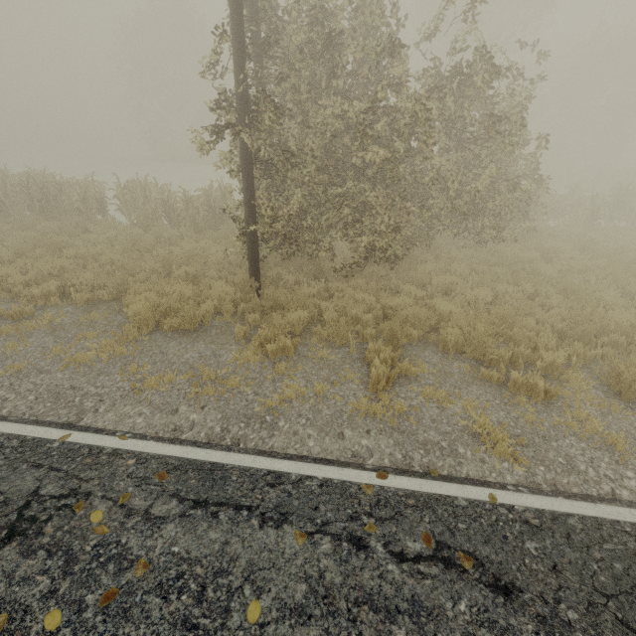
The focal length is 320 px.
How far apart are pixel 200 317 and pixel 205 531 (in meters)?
4.30

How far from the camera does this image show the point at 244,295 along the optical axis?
7.94m

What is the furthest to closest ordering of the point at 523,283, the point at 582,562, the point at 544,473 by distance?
the point at 523,283
the point at 544,473
the point at 582,562

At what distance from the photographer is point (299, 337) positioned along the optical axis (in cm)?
597

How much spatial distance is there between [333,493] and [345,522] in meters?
0.33

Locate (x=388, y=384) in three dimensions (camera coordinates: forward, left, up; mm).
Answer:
(5352, -1179, -1112)

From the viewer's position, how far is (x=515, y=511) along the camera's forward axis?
348cm

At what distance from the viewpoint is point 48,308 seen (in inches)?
290

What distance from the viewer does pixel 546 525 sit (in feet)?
11.0

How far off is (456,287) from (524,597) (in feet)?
22.6

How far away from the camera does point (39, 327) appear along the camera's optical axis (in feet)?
21.8

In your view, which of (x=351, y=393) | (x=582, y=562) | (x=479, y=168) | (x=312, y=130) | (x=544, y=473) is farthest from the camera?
(x=479, y=168)

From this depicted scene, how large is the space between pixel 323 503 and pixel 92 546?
7.44 feet

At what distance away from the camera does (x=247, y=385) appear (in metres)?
5.29

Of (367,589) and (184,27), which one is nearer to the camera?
(367,589)

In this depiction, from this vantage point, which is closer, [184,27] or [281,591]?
[281,591]

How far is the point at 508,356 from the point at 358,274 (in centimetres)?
460

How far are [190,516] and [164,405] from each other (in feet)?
6.52

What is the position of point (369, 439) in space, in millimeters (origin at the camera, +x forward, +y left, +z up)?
(4422, -712, -1693)

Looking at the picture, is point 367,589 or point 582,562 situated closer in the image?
point 367,589

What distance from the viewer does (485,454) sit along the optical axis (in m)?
4.26

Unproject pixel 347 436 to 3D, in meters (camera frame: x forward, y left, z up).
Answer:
(4.45, -0.41, -1.66)
